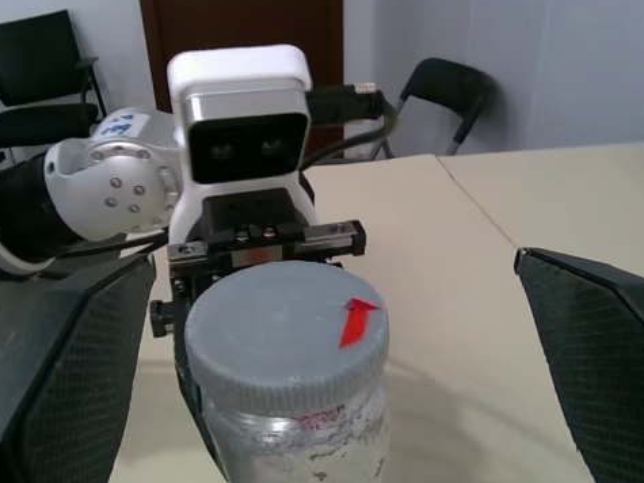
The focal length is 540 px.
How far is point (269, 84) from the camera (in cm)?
18.3
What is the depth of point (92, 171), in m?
0.270
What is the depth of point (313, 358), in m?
0.109
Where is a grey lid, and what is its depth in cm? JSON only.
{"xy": [265, 331], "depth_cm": 11.6}
